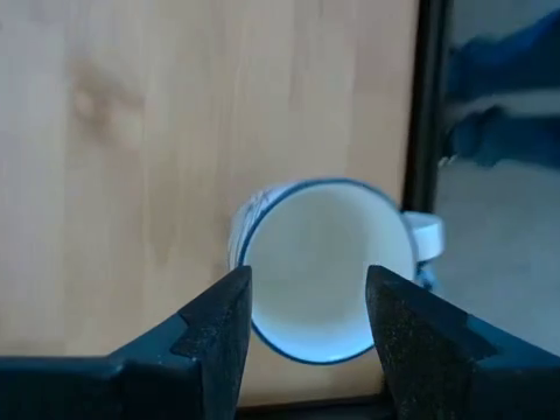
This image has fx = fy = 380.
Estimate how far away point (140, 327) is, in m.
0.254
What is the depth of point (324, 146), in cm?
27.2
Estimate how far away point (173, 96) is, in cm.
24.2
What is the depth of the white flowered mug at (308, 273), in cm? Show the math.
Physical span ~ 8.1 cm
Edge pixels: (261, 338), (372, 186)
Apparent span = sqrt((372 - 261)**2 + (338 - 186)**2) = 188 px
Depth = focal length * physical span / apparent span = 380 * 8.1 / 188 = 16.4 cm
